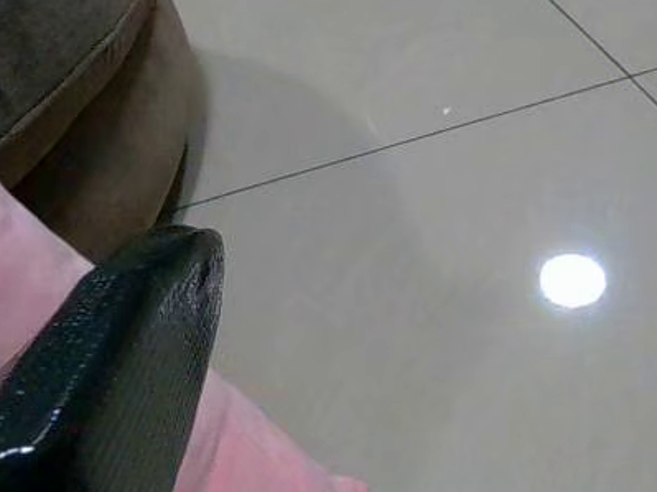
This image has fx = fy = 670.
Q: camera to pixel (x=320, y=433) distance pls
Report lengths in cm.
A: about 49.7 centimetres
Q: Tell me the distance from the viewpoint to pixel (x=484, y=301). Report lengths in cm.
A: about 54.4 centimetres
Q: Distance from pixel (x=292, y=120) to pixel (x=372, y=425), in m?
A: about 0.384 metres
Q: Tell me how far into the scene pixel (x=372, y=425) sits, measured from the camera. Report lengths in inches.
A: about 19.4 inches
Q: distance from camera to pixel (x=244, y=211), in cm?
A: about 67.5 centimetres
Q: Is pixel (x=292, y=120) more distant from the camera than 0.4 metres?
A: yes
